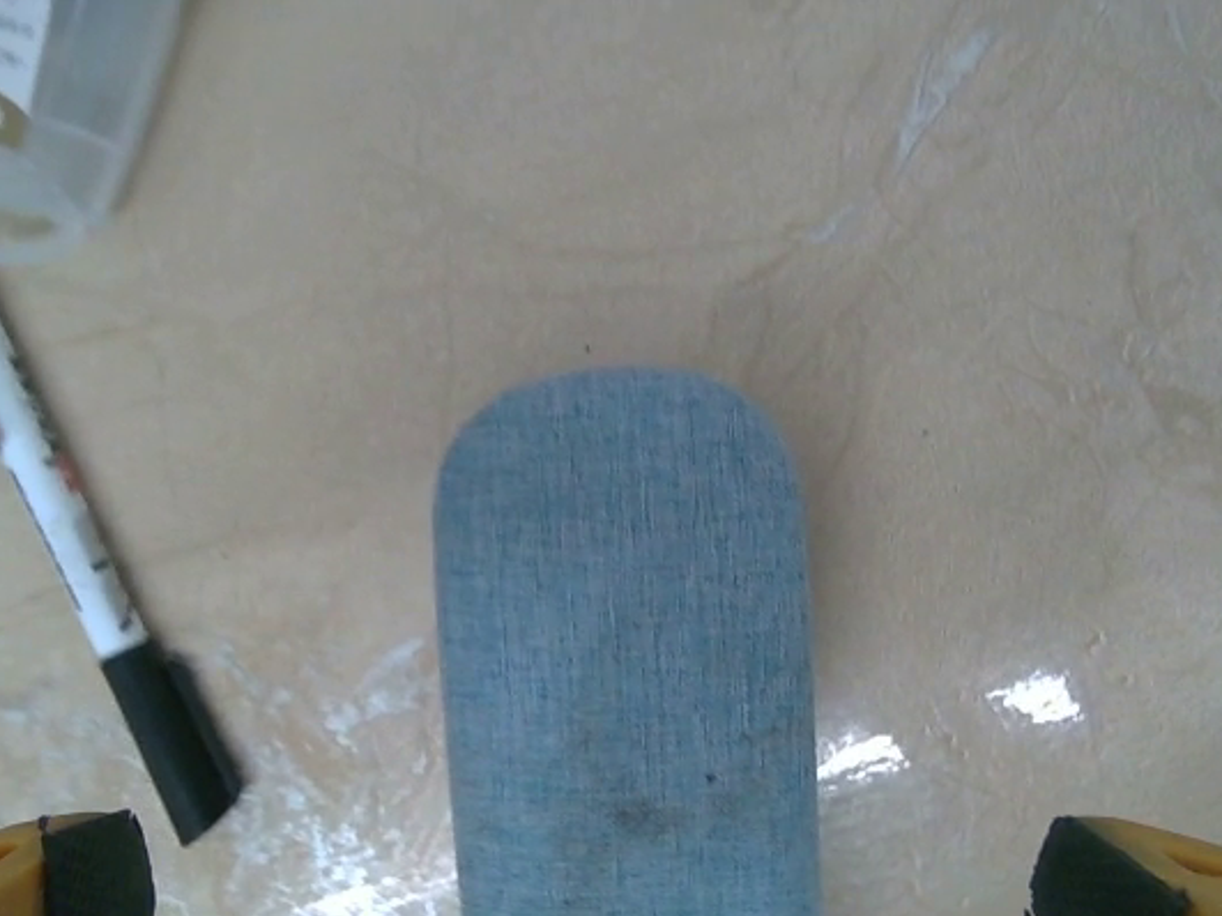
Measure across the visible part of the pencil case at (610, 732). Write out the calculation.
True size ≈ 5.8 cm
Edges: (448, 738), (813, 725)
Apparent size = sqrt((813 - 448)^2 + (738 - 725)^2) = 365 px
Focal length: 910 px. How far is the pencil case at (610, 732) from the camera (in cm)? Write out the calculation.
Distance from the camera = focal length * true size / apparent size = 910 * 5.8 / 365 = 14.5 cm
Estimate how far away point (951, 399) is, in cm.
15.8
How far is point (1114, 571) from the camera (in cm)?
15.8
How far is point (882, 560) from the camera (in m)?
0.164
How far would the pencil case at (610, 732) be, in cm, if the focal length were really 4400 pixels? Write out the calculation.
Distance from the camera = focal length * true size / apparent size = 4400 * 5.8 / 365 = 69.9 cm
